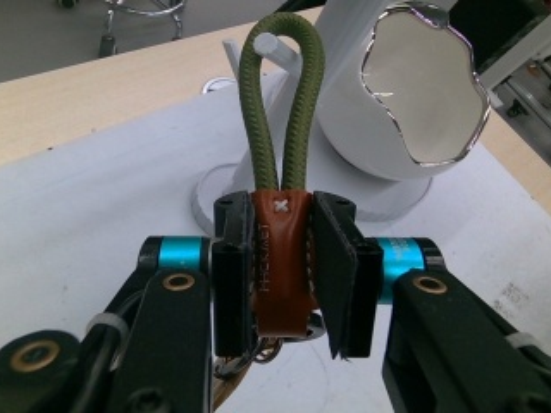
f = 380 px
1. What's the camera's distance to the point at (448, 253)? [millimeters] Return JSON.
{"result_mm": 337}
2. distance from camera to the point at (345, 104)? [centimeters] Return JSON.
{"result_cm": 26.2}
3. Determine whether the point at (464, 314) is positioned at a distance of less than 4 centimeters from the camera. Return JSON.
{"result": false}
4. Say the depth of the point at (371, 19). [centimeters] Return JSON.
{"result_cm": 13.8}
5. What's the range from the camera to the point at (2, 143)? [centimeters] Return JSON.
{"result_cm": 24.7}
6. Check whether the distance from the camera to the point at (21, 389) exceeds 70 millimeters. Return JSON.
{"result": false}
